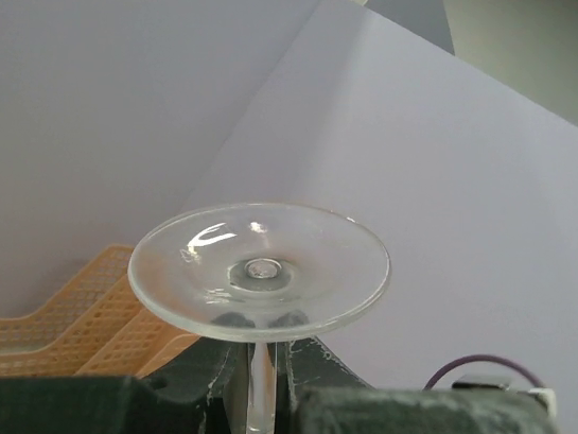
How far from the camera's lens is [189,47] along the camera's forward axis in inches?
27.62

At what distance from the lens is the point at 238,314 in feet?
0.272

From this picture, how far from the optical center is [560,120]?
0.672 meters

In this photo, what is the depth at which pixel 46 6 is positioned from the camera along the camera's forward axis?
0.516 m

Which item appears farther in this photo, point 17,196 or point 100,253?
point 100,253

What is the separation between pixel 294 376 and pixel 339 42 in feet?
2.778

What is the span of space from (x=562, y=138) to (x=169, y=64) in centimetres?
65.6

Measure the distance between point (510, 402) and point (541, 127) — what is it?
0.774 meters

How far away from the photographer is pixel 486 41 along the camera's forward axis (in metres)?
1.946

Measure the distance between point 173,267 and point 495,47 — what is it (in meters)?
2.224

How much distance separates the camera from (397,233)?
0.743 m

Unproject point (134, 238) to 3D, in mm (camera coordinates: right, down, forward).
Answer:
(-331, 46, 879)

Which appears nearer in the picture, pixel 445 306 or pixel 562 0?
pixel 445 306

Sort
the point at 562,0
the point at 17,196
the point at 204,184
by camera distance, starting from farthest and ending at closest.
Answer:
the point at 562,0 > the point at 204,184 > the point at 17,196

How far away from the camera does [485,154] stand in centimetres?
70.6

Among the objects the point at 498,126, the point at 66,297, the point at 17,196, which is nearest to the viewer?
the point at 17,196

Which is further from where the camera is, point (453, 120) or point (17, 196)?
point (453, 120)

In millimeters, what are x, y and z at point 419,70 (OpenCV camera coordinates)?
(239, -267, 763)

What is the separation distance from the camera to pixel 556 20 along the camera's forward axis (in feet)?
6.084

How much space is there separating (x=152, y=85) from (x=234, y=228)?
0.657 m

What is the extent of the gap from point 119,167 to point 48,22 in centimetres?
26.6

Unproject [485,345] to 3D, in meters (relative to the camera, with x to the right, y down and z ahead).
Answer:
(0.322, 0.211, 0.664)

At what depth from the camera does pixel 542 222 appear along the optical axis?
0.662 m
